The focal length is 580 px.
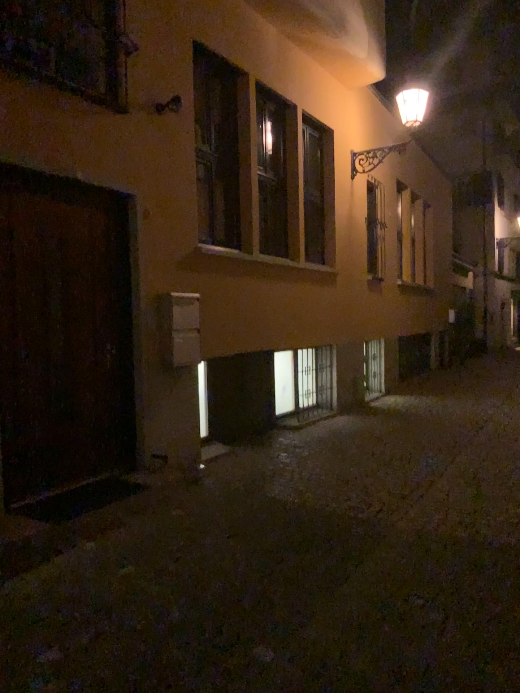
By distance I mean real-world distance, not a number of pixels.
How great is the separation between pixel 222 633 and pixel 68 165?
3345 mm

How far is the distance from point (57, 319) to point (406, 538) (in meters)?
2.95

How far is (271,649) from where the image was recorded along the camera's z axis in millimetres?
2605

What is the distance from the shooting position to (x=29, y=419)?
13.7ft

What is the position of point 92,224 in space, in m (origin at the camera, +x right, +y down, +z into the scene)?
(-1.34, -0.92, 4.62)

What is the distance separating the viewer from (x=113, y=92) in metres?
4.62

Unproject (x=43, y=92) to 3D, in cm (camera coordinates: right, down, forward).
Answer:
(-151, -173, 404)

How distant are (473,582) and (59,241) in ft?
11.8

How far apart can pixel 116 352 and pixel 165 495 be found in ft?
4.14

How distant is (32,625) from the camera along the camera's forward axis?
2.69 metres

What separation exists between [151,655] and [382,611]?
3.74 ft

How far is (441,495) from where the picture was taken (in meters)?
4.62

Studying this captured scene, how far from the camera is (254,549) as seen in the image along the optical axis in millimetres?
3631

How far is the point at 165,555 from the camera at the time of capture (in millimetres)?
3486

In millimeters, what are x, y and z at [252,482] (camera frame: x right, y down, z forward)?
(-59, 1208, 4871)

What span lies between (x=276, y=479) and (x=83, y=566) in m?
2.03

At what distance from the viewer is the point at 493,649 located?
8.31ft

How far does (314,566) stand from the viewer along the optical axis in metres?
3.44
